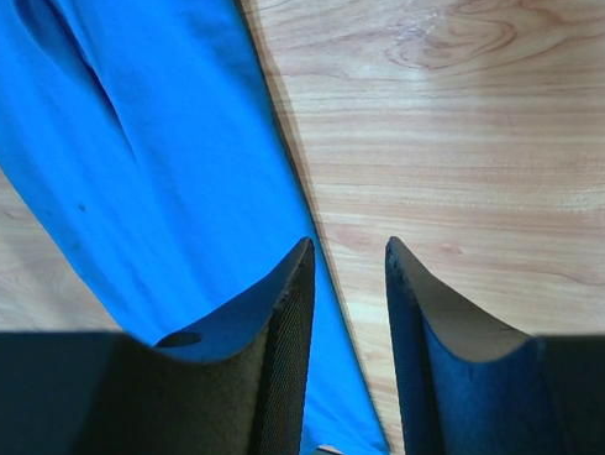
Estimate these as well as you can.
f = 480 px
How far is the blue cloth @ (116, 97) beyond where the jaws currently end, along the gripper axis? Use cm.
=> 9.8cm
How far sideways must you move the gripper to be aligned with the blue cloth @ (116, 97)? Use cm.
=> 11.3cm to the left
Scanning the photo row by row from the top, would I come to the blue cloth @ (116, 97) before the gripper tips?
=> yes
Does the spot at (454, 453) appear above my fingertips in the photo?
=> no
